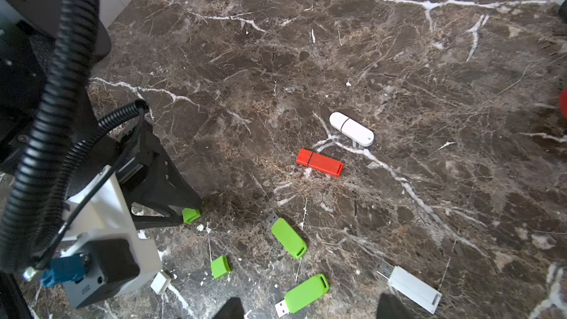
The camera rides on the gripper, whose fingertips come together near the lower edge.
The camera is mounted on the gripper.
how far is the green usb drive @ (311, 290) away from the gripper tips About 0.133 m.
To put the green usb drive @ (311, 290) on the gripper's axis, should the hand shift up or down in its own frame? Down.
